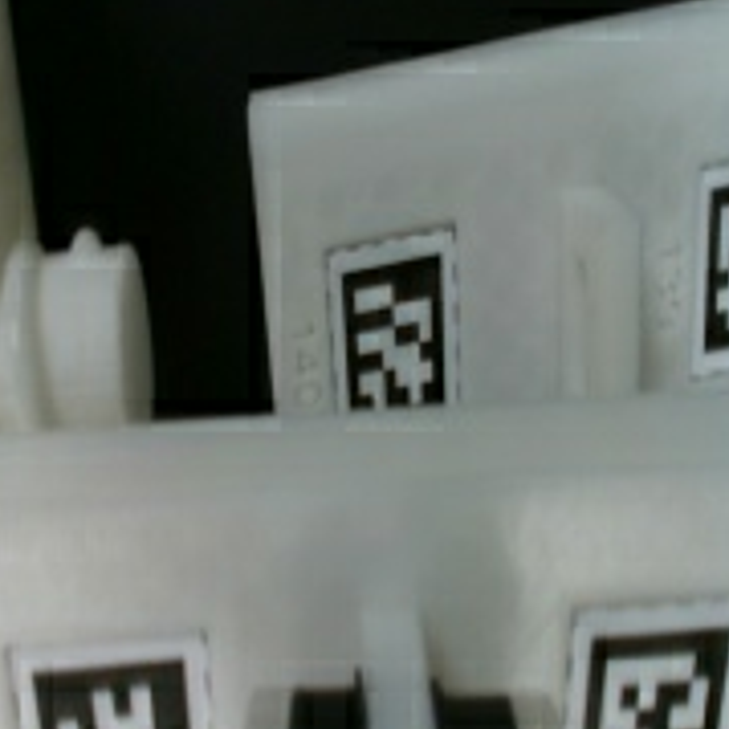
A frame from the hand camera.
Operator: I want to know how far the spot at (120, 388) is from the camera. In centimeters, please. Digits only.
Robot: 9.8
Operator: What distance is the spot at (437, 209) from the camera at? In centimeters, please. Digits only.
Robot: 12.4
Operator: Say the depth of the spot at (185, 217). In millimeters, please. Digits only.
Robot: 131
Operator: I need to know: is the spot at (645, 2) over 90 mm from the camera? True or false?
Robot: true
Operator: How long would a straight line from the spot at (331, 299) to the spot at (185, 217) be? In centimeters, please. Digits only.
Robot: 3.2
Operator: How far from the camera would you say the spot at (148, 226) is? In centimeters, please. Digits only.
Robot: 13.0
